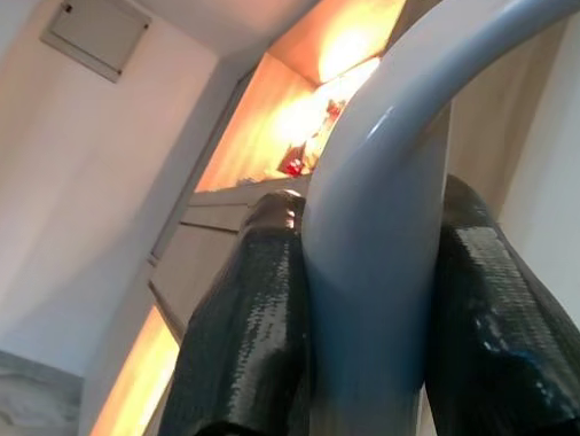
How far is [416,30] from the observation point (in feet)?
0.219

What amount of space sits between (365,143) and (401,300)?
24mm

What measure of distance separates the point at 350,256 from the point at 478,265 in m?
0.017

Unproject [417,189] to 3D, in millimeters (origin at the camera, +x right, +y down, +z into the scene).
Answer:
(17, -4, 63)

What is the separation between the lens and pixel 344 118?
6.9 cm

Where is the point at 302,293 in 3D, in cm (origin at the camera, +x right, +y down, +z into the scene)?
(0.2, 1.0, 6.3)

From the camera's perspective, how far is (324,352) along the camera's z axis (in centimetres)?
7.2

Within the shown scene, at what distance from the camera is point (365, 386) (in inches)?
2.91

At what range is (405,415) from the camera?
0.261 feet

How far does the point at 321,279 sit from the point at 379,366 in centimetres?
1.7

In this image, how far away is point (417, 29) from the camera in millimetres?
67

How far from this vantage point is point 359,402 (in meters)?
0.075

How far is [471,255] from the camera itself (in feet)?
0.214

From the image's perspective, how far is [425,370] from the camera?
7.4 centimetres

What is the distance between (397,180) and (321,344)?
0.028m

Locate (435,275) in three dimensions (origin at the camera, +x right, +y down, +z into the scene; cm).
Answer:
(2.1, 0.8, 6.9)

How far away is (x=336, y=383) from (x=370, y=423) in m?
0.011
